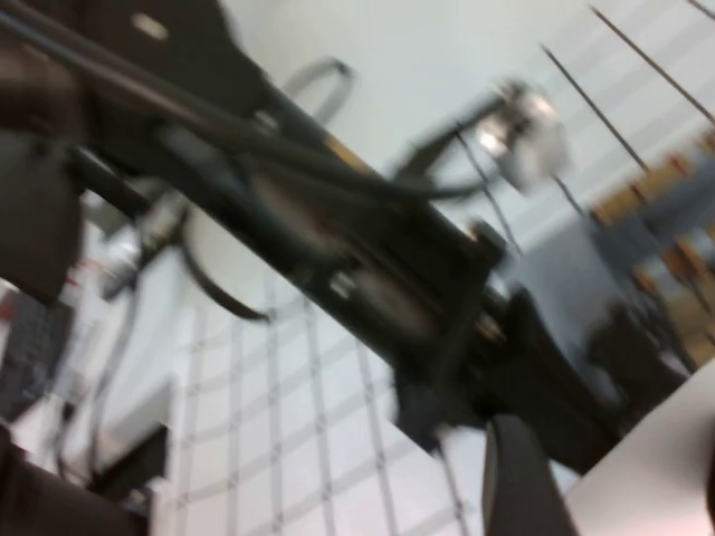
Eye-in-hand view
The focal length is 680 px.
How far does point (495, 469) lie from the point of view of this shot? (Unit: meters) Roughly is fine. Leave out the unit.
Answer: 0.10
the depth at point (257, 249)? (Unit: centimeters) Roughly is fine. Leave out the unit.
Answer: 26
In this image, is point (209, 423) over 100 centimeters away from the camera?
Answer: nope
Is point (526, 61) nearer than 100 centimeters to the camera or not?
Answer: yep
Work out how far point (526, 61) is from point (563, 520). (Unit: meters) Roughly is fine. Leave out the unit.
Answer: 0.46
